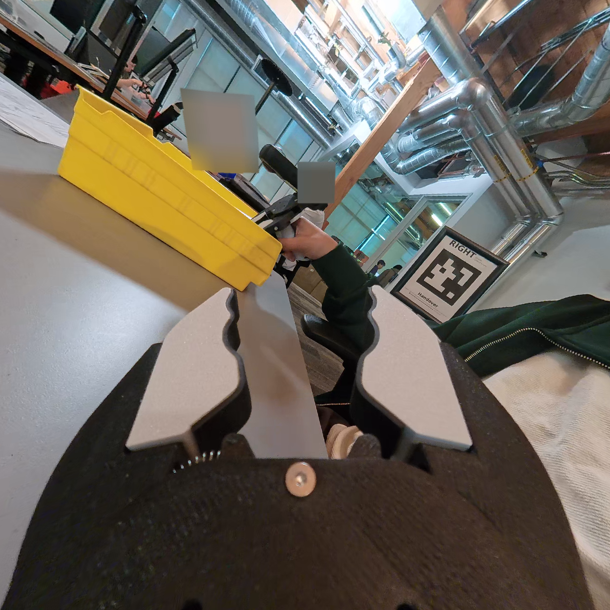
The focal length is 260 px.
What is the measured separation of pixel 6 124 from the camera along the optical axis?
32.8 cm

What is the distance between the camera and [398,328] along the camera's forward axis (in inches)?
3.74

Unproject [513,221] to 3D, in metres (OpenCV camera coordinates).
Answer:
(2.385, -0.959, 2.931)

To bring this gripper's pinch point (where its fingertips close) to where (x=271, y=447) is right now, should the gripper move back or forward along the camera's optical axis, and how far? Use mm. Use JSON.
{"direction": "forward", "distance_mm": 48}

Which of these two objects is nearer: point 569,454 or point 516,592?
point 516,592

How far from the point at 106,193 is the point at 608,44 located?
2553 millimetres

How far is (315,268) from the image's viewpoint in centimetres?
44.8

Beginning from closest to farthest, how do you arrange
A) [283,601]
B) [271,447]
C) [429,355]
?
1. [283,601]
2. [429,355]
3. [271,447]

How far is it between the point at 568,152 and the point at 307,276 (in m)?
3.544

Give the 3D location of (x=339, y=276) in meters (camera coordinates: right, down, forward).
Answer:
(0.059, -0.049, 0.439)

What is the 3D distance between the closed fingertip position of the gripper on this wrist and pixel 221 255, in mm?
272

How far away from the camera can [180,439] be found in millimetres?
61

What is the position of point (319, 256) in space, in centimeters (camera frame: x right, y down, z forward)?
(2.4, -8.1, 43.3)

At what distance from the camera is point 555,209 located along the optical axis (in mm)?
2425

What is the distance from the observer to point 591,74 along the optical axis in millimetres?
1571

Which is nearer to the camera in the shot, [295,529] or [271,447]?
[295,529]

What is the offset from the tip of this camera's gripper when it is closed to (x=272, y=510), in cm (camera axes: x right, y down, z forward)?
(-0.4, 4.6, -9.8)

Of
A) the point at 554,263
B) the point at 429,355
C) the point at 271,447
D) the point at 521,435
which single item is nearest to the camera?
the point at 521,435

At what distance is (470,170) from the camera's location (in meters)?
3.057

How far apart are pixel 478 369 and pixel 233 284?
14.64 inches

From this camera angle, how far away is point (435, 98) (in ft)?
7.695

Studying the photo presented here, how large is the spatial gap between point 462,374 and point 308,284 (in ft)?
15.411

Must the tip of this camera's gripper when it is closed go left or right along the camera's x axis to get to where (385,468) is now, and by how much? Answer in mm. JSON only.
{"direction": "right", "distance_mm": 18}

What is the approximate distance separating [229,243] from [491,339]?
394mm

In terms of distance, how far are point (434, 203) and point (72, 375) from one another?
4.672 meters

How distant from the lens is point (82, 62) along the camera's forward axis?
2905 millimetres

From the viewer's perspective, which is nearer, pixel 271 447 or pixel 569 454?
pixel 271 447
